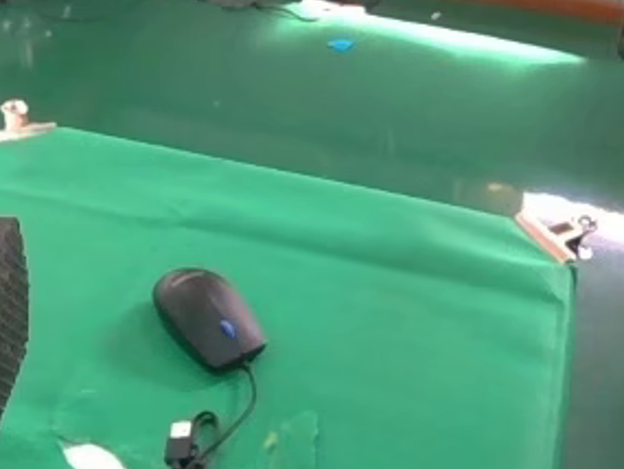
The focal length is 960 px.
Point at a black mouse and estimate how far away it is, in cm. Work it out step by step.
Position in the image: (206, 312)
Opposite edges: (181, 344), (235, 289)
Apparent size = sqrt((235 - 181)**2 + (344 - 289)**2) = 77 px
True size ~ 6.2 cm
Distance from the camera = focal length * true size / apparent size = 960 * 6.2 / 77 = 77.3 cm
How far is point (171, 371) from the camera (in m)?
0.718
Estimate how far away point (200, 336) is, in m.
0.730
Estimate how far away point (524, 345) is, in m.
0.759
